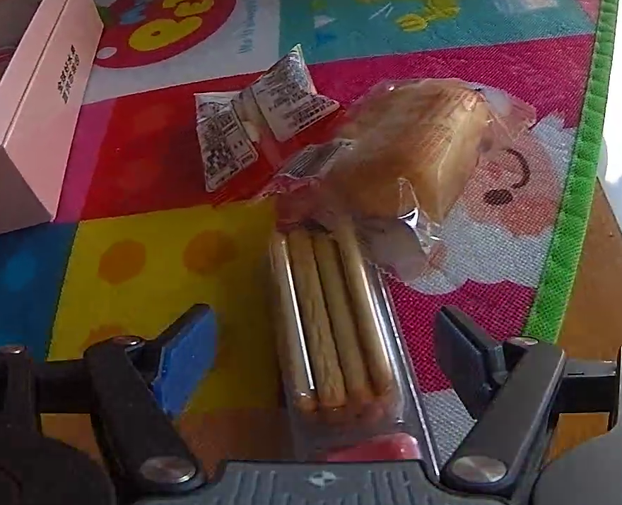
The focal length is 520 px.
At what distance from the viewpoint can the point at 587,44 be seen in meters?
0.256

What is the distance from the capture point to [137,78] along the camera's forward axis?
30.6 cm

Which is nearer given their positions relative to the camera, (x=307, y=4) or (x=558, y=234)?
(x=558, y=234)

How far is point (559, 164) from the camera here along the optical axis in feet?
0.701

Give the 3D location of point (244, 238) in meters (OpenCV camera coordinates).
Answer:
(-0.028, -0.006, 0.220)

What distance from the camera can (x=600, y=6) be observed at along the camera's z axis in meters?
0.273

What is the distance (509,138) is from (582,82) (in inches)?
2.51

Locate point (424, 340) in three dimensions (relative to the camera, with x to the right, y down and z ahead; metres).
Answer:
(0.040, 0.032, 0.181)

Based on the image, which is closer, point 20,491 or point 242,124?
point 20,491

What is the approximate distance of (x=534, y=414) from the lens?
7.0cm

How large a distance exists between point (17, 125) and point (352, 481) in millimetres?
231

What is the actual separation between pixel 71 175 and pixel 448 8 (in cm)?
24.6

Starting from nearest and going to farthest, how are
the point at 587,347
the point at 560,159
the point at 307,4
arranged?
the point at 587,347
the point at 560,159
the point at 307,4

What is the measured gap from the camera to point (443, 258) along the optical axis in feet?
0.651

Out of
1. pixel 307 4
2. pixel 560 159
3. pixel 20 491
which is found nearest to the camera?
pixel 20 491

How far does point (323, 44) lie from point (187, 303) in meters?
0.174

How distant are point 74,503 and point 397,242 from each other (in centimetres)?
14.4

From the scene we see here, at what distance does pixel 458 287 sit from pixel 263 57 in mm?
183

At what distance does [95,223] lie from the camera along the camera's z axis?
239 mm

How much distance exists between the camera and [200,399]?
182 mm

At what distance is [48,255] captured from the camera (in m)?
0.233

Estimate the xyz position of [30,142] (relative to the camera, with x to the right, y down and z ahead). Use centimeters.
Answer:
(-13.8, -5.0, 22.8)

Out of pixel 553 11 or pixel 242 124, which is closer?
pixel 242 124
